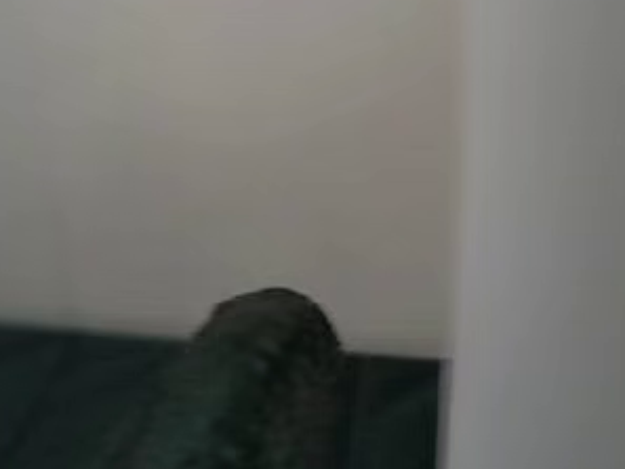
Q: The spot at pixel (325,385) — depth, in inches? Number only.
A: 3.4
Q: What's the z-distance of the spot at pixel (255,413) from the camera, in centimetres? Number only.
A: 7.3
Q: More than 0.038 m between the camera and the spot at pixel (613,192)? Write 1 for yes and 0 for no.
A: 1
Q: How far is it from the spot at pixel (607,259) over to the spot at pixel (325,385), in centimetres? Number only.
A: 3.7
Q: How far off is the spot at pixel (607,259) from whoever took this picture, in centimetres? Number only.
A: 5.7
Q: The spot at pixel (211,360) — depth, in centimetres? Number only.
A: 7.8
